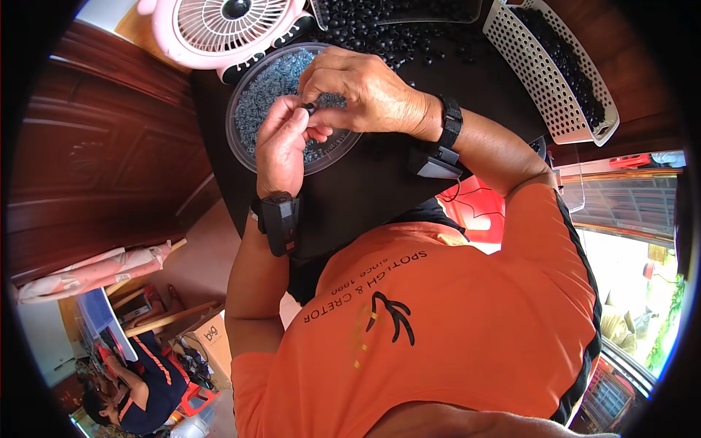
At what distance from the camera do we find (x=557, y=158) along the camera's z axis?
0.470 m

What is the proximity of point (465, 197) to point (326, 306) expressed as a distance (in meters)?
0.847

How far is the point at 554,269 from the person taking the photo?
0.127m

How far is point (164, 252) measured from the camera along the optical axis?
40.16 inches

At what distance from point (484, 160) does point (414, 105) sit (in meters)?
0.112

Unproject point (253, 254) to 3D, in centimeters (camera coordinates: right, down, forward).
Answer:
(-12.0, 3.8, 26.4)

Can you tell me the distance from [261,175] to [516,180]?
31.8 centimetres

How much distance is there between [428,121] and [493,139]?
0.302 feet

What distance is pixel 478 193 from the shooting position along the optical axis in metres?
0.873

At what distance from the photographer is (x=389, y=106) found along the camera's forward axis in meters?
0.190

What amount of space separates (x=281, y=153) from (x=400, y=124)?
0.126 metres

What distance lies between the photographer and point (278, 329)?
31.3cm

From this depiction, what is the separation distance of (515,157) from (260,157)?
301 millimetres

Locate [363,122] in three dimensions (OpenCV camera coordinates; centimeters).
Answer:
(1.5, -10.1, 20.5)

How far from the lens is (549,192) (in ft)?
0.607

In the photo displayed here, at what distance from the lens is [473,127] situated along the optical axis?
0.708ft

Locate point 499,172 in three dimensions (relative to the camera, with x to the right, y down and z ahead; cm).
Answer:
(19.7, -6.7, 23.6)

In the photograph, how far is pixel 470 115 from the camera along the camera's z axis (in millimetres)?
217
